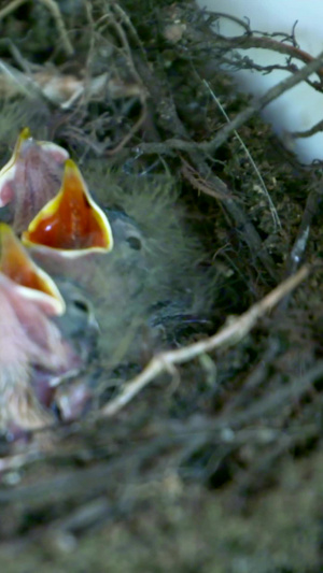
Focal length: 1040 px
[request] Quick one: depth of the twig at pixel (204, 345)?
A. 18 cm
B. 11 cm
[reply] A
